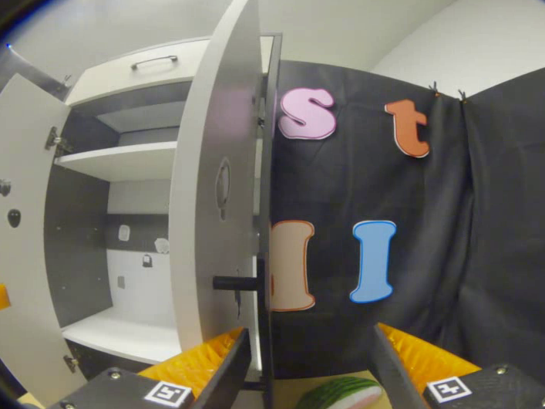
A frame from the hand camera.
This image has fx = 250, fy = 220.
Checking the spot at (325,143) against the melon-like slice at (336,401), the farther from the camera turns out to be the spot at (325,143).
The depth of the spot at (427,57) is 47.0 in.
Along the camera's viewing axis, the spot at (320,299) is 26.8 in out.
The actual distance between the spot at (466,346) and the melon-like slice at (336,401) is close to 22.9 in.
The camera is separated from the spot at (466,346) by 19.8 in.
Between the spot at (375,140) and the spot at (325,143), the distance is 6.9 in.
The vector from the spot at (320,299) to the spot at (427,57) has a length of 73.2 in.
